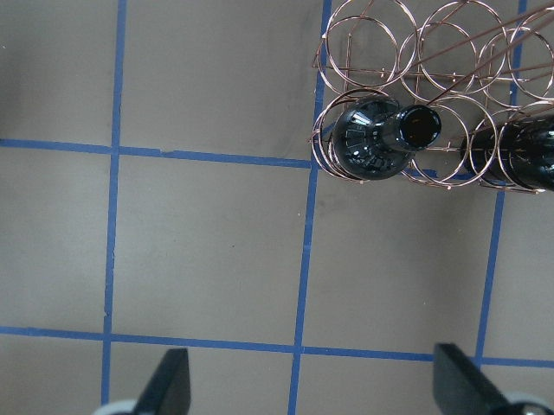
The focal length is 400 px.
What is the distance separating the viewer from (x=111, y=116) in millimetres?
486

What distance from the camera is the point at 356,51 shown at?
1.592 feet

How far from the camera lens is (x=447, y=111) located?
494 mm

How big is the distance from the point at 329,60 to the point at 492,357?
44.2 centimetres

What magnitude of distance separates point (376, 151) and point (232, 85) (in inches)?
9.47

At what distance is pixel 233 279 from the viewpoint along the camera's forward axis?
1.676 ft

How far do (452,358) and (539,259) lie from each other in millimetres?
475

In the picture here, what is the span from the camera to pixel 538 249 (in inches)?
20.27

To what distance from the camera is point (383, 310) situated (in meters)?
0.52

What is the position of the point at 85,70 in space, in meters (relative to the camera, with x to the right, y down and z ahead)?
(-0.237, -0.162, 0.480)

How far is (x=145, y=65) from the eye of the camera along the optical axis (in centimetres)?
48.1

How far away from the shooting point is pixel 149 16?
475mm

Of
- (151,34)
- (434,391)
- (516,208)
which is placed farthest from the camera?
(516,208)

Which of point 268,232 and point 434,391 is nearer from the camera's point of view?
point 434,391

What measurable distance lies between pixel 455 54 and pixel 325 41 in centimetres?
16.1

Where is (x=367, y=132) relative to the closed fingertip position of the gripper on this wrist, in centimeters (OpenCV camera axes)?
(5.6, -11.7, 15.5)

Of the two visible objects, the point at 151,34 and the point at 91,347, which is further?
the point at 91,347

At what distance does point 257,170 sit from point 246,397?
299 millimetres

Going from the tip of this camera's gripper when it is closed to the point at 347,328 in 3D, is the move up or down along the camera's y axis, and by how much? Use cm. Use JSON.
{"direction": "down", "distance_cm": 10.2}

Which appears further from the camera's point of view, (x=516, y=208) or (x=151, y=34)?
(x=516, y=208)

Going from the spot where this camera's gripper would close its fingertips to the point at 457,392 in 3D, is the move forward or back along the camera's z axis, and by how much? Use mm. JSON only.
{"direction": "back", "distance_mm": 34}

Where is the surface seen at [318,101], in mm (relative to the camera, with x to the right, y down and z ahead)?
(44, -127, 490)

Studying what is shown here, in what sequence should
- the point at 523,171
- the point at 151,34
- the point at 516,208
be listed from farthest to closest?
the point at 516,208 > the point at 151,34 > the point at 523,171

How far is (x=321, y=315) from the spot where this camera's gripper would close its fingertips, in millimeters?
370

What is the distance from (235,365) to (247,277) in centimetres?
11.9

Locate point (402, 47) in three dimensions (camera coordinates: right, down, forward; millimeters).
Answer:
(135, -177, 448)

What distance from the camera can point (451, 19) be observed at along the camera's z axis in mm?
484
